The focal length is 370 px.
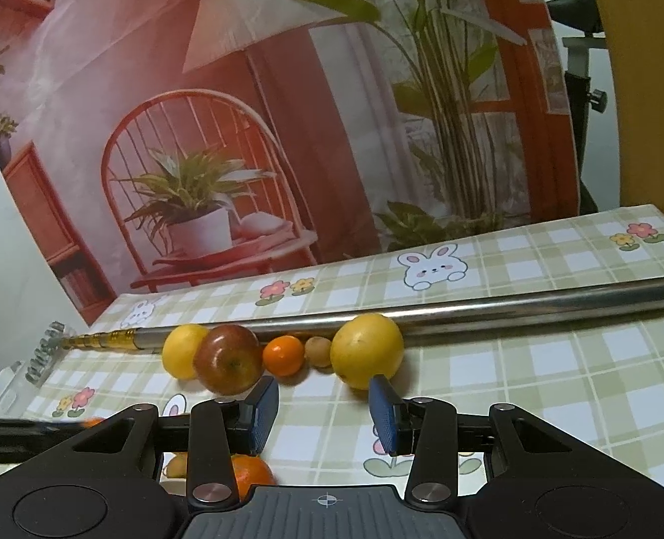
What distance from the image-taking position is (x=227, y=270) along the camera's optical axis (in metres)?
0.75

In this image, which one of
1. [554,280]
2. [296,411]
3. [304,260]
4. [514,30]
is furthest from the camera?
[304,260]

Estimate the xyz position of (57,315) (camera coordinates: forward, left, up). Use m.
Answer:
(1.179, 1.085, -0.162)

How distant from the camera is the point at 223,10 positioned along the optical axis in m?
0.48

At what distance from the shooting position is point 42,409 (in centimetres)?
39.7

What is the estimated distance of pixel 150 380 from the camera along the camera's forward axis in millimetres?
383

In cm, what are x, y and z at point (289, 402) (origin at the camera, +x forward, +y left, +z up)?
(30.0, 3.6, -11.2)

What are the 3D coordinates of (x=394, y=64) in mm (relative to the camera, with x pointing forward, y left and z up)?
(513, -97, 319)

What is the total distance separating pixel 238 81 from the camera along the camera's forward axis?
551 mm

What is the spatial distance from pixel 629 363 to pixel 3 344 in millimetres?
1798

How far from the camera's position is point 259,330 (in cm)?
36.1

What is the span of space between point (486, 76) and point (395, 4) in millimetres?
177

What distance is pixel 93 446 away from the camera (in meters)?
0.06

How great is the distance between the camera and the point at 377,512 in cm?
4.9

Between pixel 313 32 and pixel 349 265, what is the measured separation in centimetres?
36.8

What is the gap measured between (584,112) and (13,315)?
77.15 inches

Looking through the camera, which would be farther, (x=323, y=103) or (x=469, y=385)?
(x=323, y=103)

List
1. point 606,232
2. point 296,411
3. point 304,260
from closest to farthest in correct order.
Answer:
1. point 296,411
2. point 606,232
3. point 304,260

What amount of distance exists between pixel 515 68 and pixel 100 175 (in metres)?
0.80

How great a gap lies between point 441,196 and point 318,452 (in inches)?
19.45

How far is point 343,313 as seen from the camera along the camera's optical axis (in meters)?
0.33

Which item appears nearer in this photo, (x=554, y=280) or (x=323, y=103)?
(x=554, y=280)

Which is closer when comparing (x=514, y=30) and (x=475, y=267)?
(x=475, y=267)
